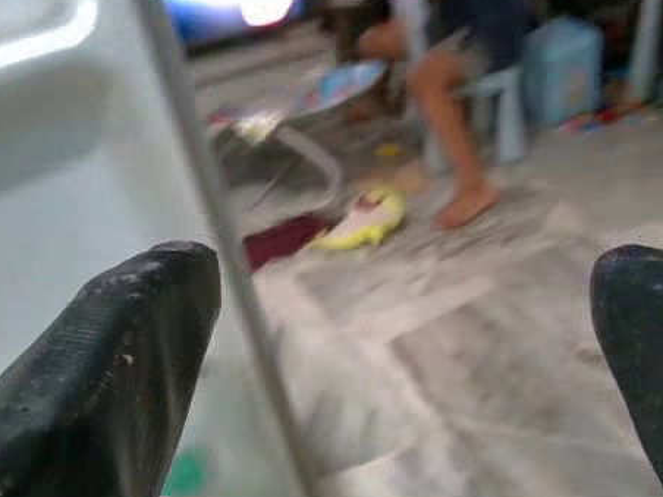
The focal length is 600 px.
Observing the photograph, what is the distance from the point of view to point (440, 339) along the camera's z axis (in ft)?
4.054

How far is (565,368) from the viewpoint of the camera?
44.17 inches

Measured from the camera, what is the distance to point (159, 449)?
7.7cm

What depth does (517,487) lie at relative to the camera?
0.945m

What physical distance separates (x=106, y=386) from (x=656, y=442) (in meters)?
0.074

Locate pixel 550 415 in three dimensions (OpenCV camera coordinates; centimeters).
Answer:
(39.0, 29.8, 104.2)

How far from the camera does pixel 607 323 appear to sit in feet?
0.322

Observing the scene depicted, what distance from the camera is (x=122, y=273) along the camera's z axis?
0.266 ft

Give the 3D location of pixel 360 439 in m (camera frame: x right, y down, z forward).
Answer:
(0.052, 0.341, 1.067)

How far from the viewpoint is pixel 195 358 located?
9.4 cm

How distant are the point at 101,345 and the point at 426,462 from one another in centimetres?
102.3

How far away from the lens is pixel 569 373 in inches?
43.72

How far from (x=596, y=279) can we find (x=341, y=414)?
1058mm

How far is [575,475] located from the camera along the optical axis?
0.944m

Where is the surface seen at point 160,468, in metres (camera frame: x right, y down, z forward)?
(-0.022, 0.028, 0.077)
